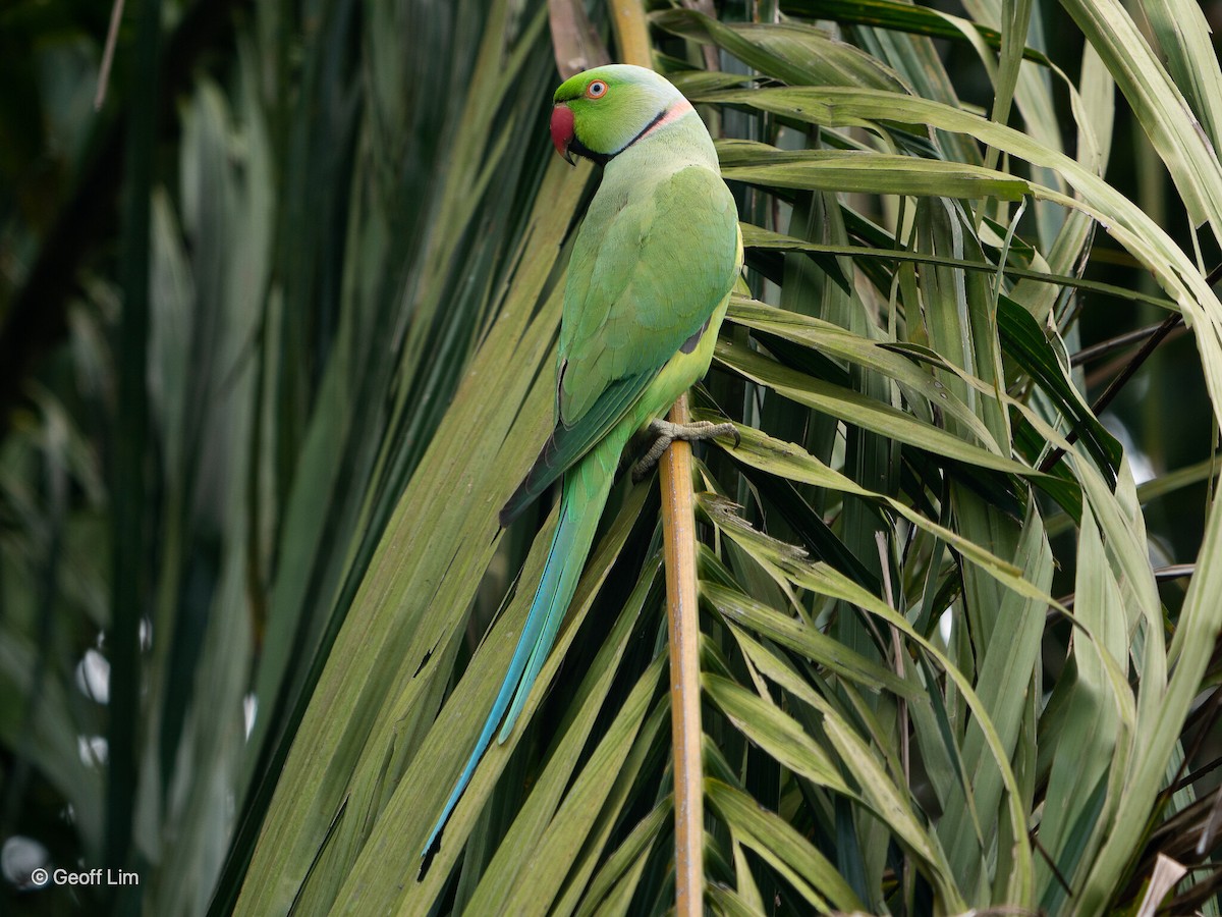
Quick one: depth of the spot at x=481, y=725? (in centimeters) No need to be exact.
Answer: 55 cm
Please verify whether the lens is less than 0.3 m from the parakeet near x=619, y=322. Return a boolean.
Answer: false
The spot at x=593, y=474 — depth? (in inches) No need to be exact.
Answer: 25 in
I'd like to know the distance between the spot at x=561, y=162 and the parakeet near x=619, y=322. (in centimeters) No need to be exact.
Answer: 15 cm
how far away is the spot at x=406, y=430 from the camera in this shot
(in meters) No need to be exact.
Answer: 0.69 m
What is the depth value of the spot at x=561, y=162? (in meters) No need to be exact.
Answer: 0.79 m
